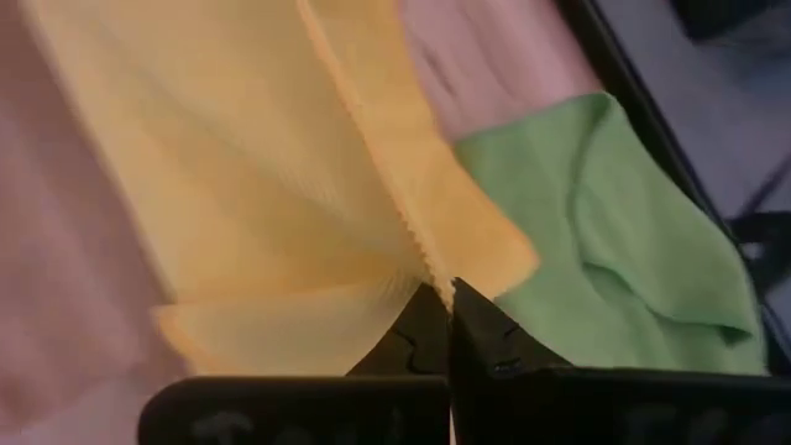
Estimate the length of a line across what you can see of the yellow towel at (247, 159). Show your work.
Real span ~ 16.1 cm
Opposite edges: (131, 210), (417, 87)
Apparent span = sqrt((417 - 131)**2 + (210 - 87)**2) = 311 px
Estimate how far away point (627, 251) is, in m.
0.28
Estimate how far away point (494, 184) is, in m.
0.24
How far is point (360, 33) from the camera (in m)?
0.23
